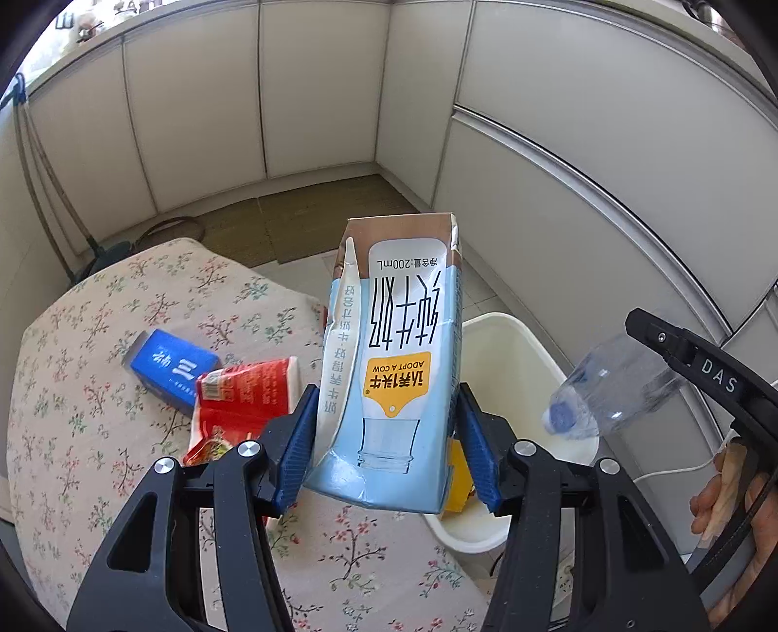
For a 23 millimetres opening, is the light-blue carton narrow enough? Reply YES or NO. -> NO.
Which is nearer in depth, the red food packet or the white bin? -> The red food packet.
